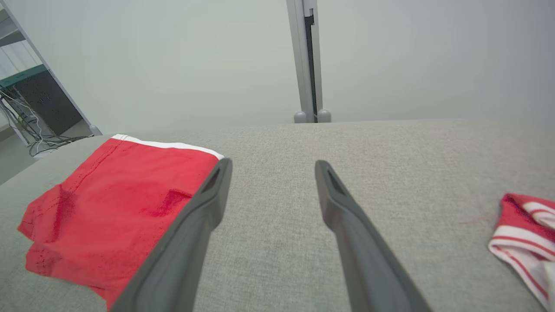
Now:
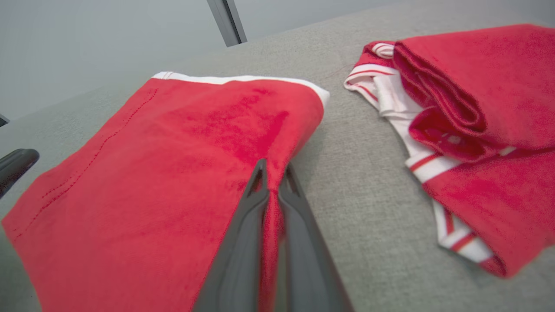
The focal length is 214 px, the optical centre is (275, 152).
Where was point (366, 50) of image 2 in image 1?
[510, 200]
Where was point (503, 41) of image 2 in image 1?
out of view
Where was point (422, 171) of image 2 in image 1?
out of view
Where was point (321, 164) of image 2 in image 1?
out of view
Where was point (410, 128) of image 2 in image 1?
out of view
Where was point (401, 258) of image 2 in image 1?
out of view
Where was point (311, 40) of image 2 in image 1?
[424, 152]
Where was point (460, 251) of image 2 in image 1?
out of view
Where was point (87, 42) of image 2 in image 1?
[178, 79]
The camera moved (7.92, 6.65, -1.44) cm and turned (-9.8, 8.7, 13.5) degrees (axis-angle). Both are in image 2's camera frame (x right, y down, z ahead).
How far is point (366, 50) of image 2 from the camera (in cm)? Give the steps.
Same point in image 1: (510, 200)
Lens distortion: too large to triangulate
Depth by eye ≈ 21.2 cm
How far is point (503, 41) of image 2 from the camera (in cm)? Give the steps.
Same point in image 1: out of view, so can't triangulate
Depth by eye ≈ 12.9 cm
